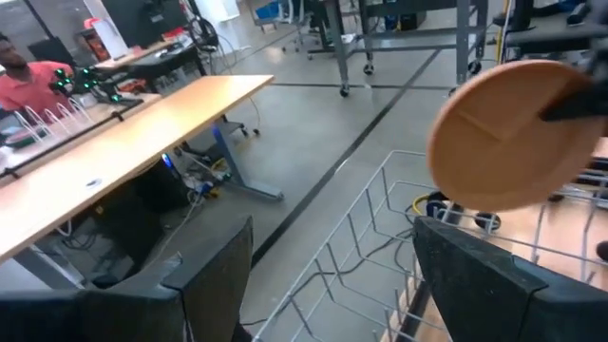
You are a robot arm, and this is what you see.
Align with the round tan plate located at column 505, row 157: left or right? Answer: Going by the photo, right.
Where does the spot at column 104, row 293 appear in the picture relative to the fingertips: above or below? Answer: The spot at column 104, row 293 appears below the fingertips in the picture.
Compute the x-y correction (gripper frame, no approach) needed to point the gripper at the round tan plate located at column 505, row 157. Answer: Move the gripper 9.3 inches right and 2.1 inches down.
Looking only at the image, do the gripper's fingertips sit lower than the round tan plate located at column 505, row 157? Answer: Yes.
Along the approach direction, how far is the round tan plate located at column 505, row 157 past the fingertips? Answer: Approx. 10.5 inches.
